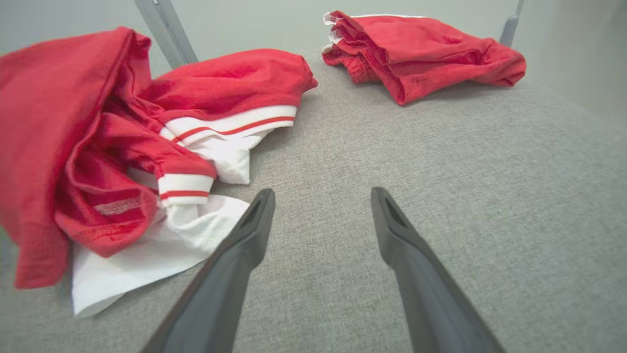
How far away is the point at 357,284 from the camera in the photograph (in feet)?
0.436

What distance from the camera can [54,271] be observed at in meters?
0.135

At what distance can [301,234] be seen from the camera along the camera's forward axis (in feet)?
0.507

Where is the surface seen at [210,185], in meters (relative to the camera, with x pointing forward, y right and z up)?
(0.168, -0.072, -0.007)

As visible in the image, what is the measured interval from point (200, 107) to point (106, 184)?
0.274 feet

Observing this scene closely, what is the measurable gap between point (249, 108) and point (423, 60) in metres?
0.156

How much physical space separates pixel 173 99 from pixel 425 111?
0.215 m

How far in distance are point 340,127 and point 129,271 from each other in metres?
0.186

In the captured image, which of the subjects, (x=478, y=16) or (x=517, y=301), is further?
(x=478, y=16)

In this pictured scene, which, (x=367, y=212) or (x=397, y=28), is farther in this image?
(x=397, y=28)

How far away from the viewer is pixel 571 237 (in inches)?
5.32

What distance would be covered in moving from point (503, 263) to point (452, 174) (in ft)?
0.208

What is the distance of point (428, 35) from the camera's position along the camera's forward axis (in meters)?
0.239

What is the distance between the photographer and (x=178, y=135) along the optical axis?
0.561 feet

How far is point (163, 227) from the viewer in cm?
15.0

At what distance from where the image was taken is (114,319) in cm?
13.7

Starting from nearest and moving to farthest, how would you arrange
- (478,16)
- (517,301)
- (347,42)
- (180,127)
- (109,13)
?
1. (517,301)
2. (180,127)
3. (347,42)
4. (109,13)
5. (478,16)

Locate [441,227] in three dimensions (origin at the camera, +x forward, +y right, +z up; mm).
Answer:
(147, 79, -32)

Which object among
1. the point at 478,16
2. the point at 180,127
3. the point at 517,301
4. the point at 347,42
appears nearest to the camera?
the point at 517,301

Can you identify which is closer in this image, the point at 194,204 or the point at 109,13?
the point at 194,204

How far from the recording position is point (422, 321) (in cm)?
6.3

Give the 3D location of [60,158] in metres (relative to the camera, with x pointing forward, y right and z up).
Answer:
(0.127, -0.140, 0.010)

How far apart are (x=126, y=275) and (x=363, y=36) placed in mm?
281
